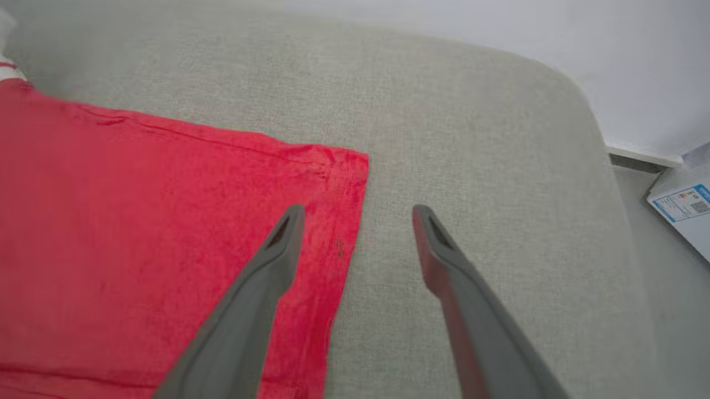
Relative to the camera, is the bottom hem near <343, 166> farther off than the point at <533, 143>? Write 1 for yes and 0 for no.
0

